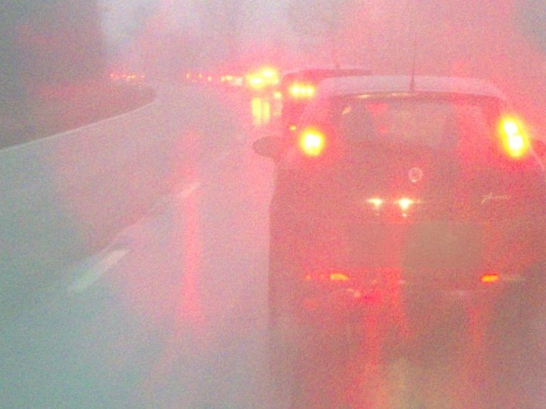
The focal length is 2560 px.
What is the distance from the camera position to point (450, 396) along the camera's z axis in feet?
45.1

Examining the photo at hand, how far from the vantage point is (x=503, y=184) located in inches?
545

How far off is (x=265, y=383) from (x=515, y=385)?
135cm

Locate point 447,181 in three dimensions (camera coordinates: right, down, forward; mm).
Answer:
(940, -125, 13807)

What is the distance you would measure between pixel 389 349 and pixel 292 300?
23.1 inches

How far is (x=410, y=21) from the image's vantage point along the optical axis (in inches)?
546

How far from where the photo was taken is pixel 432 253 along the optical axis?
13784mm

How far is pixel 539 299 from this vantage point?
13.8 metres

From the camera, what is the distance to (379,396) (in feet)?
45.3

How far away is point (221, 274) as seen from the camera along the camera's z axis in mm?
13686

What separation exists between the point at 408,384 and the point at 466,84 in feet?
5.36

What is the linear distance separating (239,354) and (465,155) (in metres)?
1.61

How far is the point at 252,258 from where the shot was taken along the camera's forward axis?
45.3ft

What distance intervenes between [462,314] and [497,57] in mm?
1386

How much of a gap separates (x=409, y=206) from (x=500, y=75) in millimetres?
857

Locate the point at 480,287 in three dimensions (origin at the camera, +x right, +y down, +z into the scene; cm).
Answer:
(112, 45, 1377)

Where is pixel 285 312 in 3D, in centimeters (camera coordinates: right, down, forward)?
(7, 58, 1381)

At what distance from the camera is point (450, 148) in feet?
45.1
